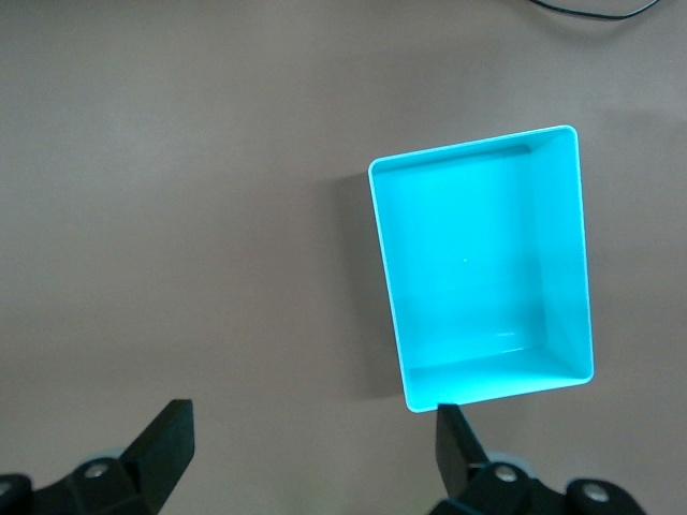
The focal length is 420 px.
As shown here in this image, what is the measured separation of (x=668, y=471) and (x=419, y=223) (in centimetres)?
57.0

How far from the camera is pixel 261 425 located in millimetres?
634

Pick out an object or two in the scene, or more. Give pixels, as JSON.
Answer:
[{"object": "empty bin", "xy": [391, 290]}]

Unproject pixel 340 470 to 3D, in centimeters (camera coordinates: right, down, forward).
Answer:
(-0.8, 33.2, 64.9)

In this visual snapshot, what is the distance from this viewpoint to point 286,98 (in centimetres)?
55.3

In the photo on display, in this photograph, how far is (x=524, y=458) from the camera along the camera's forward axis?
651 mm

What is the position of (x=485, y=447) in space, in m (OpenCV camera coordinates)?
(0.219, 0.296, 0.647)

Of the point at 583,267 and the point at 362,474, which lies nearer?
the point at 583,267

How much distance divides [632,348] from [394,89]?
0.521 metres

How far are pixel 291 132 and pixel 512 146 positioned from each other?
30.2 centimetres

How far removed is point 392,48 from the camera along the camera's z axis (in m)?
0.545

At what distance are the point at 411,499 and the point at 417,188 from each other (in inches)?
19.31

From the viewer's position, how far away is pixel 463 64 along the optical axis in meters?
0.550

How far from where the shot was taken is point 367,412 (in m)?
0.633

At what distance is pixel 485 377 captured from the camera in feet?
1.857

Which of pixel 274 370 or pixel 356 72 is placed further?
pixel 274 370

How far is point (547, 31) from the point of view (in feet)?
1.784

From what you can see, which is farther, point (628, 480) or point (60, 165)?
point (628, 480)
